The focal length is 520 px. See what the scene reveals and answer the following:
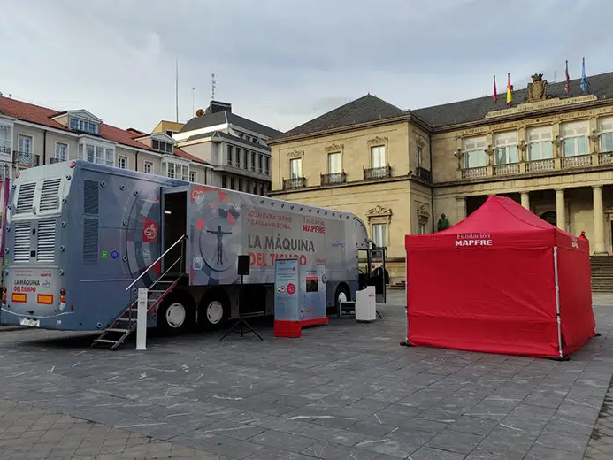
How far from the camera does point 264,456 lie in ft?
15.1

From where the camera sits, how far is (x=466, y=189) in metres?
42.2

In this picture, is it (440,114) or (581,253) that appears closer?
(581,253)

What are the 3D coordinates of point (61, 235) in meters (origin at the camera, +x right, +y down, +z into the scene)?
(-5.16, 0.12, 10.77)

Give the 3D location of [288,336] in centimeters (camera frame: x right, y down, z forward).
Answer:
(-45, 270, 1310)

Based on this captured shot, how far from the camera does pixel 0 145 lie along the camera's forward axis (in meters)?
39.6

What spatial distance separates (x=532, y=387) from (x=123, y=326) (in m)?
8.57

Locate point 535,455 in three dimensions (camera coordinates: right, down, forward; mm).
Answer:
(2050, 2015, 4674)

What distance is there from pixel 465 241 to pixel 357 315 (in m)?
6.64

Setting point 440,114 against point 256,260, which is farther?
point 440,114

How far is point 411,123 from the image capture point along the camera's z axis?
40467mm

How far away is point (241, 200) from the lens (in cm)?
1418

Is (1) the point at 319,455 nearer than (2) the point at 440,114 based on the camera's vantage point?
Yes

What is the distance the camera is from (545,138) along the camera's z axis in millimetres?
39713

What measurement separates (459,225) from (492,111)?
112 ft

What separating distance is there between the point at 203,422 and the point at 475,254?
7.18m

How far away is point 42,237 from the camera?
440 inches

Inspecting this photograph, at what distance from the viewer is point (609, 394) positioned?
23.0 feet

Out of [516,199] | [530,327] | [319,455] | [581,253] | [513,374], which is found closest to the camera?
[319,455]

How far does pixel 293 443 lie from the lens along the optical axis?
16.2 feet

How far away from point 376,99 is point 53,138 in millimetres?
28145

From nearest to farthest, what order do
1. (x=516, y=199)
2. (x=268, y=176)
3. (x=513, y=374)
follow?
(x=513, y=374) → (x=516, y=199) → (x=268, y=176)

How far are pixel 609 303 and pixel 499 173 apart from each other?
19.3 m
